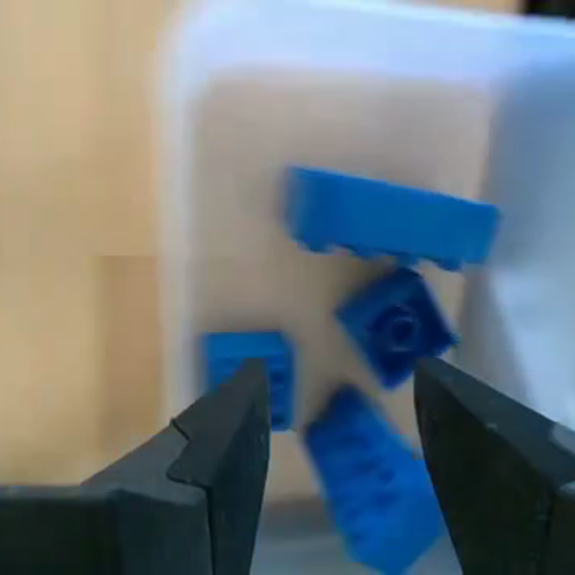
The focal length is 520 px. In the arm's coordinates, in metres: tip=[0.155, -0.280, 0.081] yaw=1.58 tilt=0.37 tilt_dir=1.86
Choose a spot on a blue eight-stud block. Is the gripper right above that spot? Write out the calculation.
Blue eight-stud block: at (229, 345)
Spot straight below the gripper: (234, 290)
Gap right in the image ≈ -0.005 m
Gap up in the image ≈ -0.017 m
Image right, in the arm's axes = (cos(yaw), sin(yaw)) = (cos(1.58), sin(1.58)) = (-0.009, 1.000)
Image up, in the arm's axes = (-sin(yaw), cos(yaw)) = (-1.000, -0.009)
Move = gap right × image right + gap up × image up = -0.005 × (-0.009, 1.000) + (-0.017) × (-1.000, -0.009) = (0.017, -0.005) m
New position = tip + move = (0.155, -0.280) + (0.017, -0.005) = (0.172, -0.285) m
Distance to move = √(0.017² + (-0.005)²) = 0.018 m
Lined up (within 0.02 m)? 0.018 < 0.02, so yes
